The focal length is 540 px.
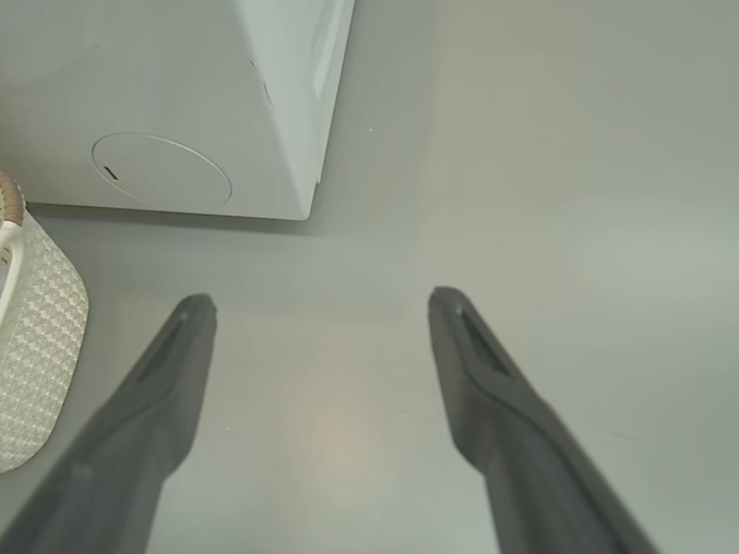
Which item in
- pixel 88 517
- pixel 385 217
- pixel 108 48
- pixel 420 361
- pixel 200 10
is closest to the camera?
pixel 88 517

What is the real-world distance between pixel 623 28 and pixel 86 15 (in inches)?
19.91

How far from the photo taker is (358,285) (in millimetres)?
448

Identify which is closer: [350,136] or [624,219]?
[624,219]

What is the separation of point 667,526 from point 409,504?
164 mm

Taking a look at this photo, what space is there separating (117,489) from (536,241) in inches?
16.82

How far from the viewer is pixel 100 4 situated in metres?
0.257

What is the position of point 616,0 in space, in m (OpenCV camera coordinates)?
(0.258, -0.290, 0.560)

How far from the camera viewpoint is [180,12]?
0.843 feet

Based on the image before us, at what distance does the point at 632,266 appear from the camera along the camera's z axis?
1.449 feet

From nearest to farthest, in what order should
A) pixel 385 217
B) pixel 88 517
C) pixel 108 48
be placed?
pixel 88 517
pixel 108 48
pixel 385 217

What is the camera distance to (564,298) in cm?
43.5

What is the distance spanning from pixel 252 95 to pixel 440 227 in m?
0.212

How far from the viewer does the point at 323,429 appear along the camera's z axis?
40.7cm

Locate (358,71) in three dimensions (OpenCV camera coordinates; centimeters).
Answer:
(-1.0, -21.2, 54.2)

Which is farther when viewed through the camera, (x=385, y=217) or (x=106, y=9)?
(x=385, y=217)

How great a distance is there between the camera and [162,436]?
0.077 metres

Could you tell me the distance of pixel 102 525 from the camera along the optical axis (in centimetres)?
6.1

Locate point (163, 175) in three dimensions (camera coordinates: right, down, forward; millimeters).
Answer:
(-161, -80, 406)

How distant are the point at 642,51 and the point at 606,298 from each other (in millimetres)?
269

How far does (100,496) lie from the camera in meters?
0.063

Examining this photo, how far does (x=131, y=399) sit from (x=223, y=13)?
0.236 meters
